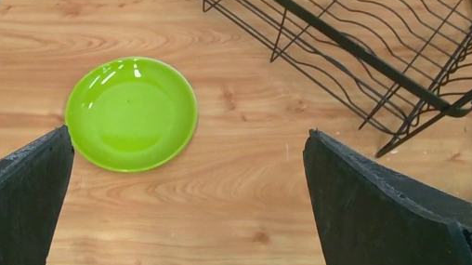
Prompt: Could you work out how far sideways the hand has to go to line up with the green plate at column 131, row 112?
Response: 7.3 centimetres left

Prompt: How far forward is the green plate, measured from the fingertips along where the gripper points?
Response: 20.3 centimetres

